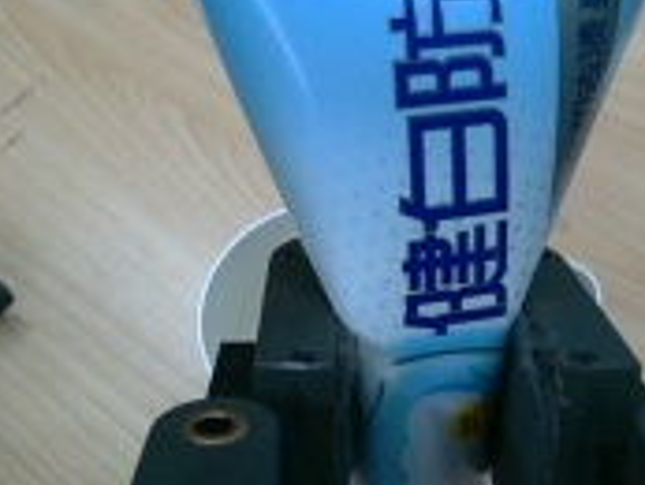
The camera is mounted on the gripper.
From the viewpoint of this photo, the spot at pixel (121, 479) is 31 centimeters away.
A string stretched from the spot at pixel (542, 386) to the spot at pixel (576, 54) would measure 3 centimeters.
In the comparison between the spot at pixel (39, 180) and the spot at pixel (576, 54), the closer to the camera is the spot at pixel (576, 54).
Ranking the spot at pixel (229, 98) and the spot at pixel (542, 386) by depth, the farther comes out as the spot at pixel (229, 98).
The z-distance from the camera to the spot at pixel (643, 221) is 35 centimeters.
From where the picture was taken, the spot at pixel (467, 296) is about 8 centimeters away.
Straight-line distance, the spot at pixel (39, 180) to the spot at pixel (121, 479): 16 centimeters.
